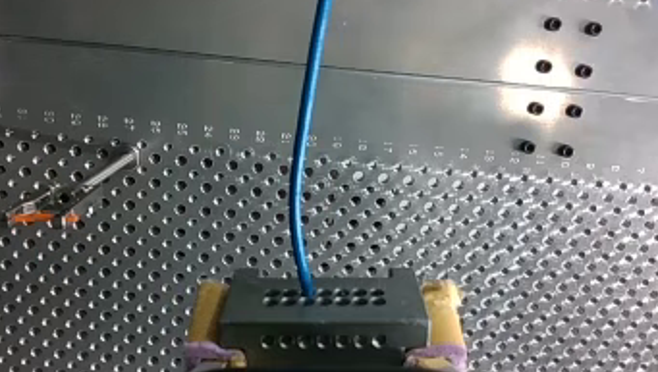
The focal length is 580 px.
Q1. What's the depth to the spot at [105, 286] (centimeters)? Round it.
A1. 48

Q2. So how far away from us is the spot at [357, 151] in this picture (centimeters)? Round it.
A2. 46

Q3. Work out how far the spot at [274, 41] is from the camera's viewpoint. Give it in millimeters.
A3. 432

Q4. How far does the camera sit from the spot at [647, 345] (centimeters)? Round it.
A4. 51

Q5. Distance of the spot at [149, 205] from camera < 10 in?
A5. no

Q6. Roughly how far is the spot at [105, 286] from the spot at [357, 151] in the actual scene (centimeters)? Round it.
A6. 24

